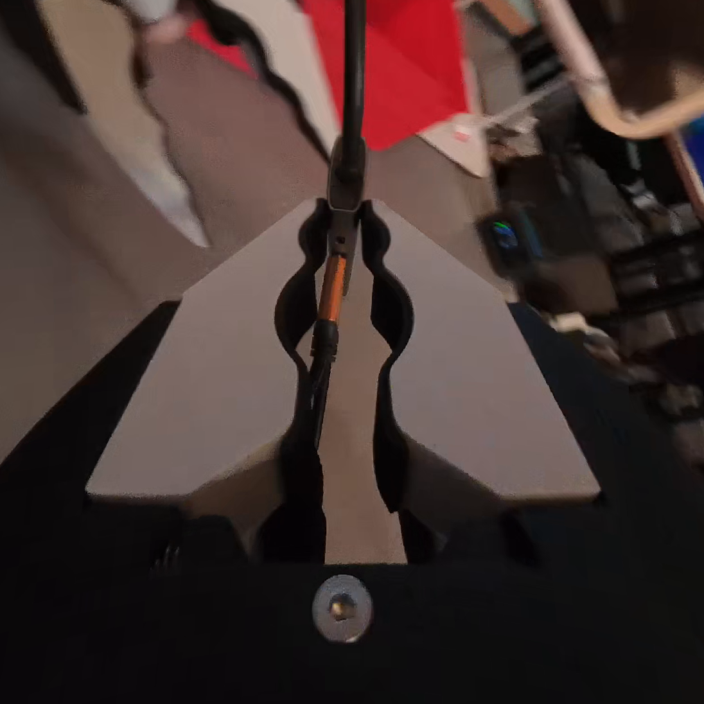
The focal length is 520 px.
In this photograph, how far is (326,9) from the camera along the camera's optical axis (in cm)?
30.6

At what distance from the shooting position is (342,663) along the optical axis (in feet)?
0.174

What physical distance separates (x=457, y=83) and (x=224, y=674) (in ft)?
1.531

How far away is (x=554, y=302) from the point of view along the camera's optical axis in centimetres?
66.8

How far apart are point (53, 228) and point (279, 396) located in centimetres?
24.1

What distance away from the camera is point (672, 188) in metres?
1.698

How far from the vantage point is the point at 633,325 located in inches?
105.66

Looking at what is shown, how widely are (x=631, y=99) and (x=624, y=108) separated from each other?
0.036 feet

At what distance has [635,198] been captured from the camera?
97.79 inches

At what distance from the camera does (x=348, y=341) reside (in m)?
0.395

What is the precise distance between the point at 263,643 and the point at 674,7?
0.627m

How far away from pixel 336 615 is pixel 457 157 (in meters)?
0.600

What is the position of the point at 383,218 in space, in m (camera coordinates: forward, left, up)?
(0.117, -0.007, 0.032)

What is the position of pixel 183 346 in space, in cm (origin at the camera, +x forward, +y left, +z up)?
(8.8, 2.8, 0.2)

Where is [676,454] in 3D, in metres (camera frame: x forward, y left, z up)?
(0.074, -0.043, -0.013)

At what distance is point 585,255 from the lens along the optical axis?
662mm

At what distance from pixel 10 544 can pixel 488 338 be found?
71 mm

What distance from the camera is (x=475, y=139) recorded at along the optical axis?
0.633m
